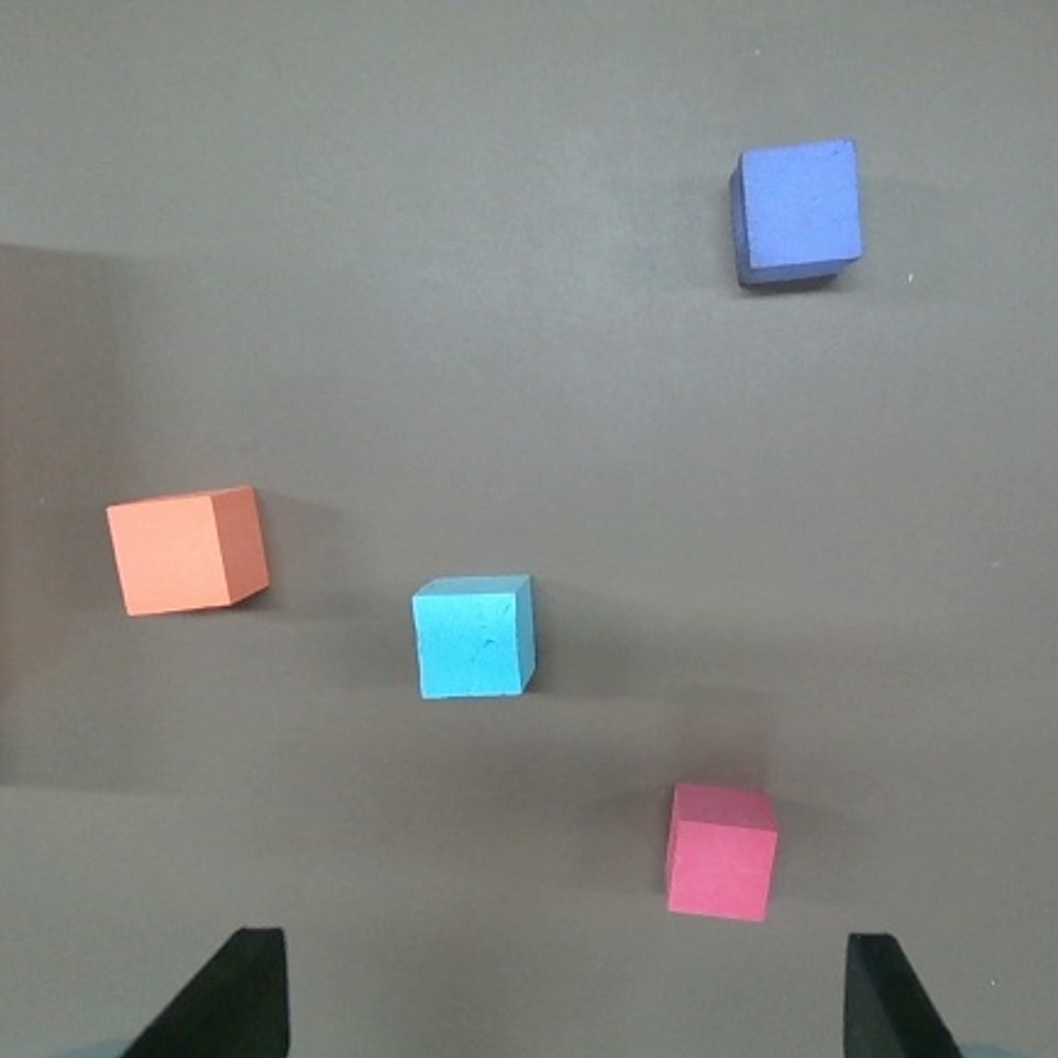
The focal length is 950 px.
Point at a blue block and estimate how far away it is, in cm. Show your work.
Position in the image: (795, 194)
Edge pixels: (790, 144), (803, 276)
Apparent span = √((803 − 790)² + (276 − 144)²) = 133 px
Real span ≈ 6.5 cm
Distance = focal length × real span ÷ apparent span = 950 × 6.5 ÷ 133 = 46.4 cm
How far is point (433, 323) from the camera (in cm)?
55.6
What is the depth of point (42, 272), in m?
0.553
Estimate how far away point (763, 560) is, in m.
0.582
